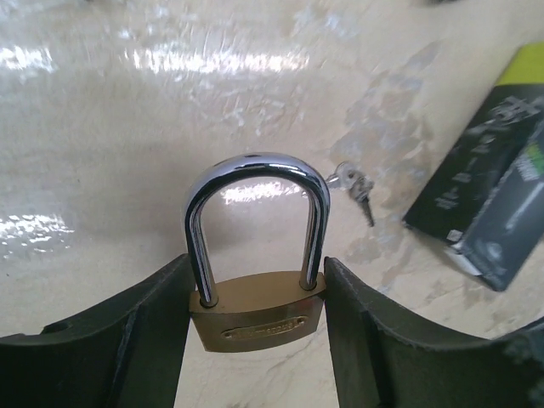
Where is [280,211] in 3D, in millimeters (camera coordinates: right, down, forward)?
(2, 3, 222)

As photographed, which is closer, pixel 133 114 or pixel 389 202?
pixel 133 114

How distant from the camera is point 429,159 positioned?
26.7 centimetres

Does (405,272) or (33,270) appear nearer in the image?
(33,270)

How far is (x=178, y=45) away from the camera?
166 millimetres

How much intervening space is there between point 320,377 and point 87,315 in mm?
260

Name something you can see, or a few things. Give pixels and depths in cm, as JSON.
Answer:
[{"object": "brass padlock", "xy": [257, 318], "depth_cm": 12.9}, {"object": "key", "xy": [357, 185], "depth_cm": 24.3}, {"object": "closed chrome shackle", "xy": [255, 170], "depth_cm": 8.9}]

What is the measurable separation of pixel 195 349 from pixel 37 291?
0.338 feet

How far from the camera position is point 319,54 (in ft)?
0.656

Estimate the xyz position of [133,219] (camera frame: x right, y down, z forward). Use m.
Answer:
(-0.080, 0.007, 0.183)

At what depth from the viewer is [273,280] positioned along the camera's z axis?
0.140 m

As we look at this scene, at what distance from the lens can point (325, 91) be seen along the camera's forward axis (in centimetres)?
20.9

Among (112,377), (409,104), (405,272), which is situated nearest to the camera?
(112,377)

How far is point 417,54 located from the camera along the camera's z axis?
0.758 ft

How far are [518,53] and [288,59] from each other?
212mm

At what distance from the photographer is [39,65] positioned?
0.146m

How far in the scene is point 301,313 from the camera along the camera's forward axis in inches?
5.28

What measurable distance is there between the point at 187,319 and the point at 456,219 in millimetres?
201
